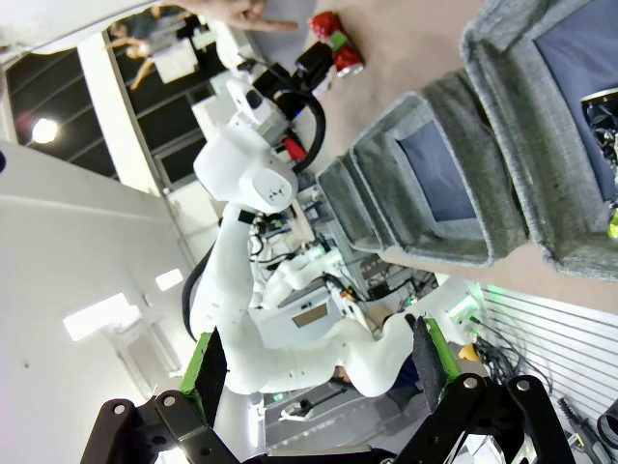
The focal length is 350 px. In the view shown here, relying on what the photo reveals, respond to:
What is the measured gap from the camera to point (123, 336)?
2546 mm

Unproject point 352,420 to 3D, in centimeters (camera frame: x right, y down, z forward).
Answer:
(56.2, 208.2, 375.6)

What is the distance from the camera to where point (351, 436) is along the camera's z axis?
362.2 cm

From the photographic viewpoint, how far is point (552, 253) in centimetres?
25.6

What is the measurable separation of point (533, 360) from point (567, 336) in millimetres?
176

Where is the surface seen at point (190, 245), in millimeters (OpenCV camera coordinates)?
(-1952, 40, 5840)

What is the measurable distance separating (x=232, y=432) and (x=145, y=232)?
8.864 ft

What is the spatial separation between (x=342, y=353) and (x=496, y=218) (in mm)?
579

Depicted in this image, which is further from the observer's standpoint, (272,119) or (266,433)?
(266,433)

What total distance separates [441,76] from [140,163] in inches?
225.23

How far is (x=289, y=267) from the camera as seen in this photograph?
2458 mm

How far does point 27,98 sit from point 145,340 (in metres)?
5.07

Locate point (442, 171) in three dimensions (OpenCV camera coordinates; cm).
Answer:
(21.2, -10.9, 50.8)

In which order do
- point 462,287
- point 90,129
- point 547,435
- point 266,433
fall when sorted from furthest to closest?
1. point 90,129
2. point 266,433
3. point 462,287
4. point 547,435

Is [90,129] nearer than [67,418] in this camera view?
No

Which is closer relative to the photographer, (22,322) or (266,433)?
(22,322)

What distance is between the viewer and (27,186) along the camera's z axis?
204.5cm

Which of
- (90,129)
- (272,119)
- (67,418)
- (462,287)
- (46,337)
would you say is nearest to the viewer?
(272,119)

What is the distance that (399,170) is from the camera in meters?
0.62

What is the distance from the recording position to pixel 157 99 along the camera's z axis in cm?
545.5

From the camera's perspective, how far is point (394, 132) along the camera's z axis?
1.882 ft

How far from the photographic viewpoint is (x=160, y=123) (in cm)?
556.2

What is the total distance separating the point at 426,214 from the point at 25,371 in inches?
77.62
